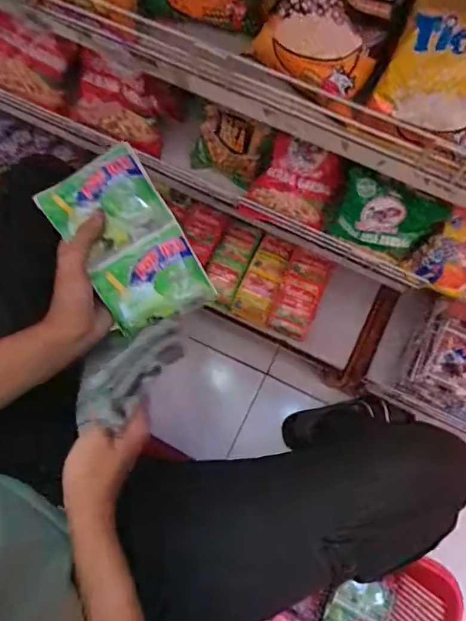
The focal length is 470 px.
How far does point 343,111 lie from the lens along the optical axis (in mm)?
435

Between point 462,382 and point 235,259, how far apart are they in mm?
446

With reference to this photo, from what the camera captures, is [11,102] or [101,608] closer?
[101,608]

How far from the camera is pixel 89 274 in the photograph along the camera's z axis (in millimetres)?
432

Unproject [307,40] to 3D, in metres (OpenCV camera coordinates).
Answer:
(0.066, -0.239, 0.420)

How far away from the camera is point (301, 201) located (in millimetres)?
658

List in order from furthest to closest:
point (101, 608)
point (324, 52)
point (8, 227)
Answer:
1. point (8, 227)
2. point (324, 52)
3. point (101, 608)

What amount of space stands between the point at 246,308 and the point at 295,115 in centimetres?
48.5

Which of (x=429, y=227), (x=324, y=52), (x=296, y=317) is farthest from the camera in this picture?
(x=296, y=317)

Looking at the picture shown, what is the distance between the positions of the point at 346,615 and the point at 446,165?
79.6 centimetres

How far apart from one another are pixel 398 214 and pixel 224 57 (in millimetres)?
286

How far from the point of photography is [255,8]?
44.3 centimetres

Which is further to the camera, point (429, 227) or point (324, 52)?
point (429, 227)

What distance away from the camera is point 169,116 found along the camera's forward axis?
66.2 cm

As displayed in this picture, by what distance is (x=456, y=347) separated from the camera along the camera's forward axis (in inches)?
31.05

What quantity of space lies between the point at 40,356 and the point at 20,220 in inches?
24.90

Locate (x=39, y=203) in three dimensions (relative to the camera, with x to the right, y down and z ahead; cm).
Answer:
(-17.4, -9.6, 42.6)

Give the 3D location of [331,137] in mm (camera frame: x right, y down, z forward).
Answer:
(97, -170, 467)

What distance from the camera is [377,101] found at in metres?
0.418

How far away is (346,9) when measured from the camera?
0.397 m

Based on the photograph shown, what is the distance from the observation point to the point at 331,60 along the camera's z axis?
16.43 inches

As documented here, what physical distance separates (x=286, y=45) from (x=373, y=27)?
78 mm

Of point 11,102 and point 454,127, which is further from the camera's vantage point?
point 11,102
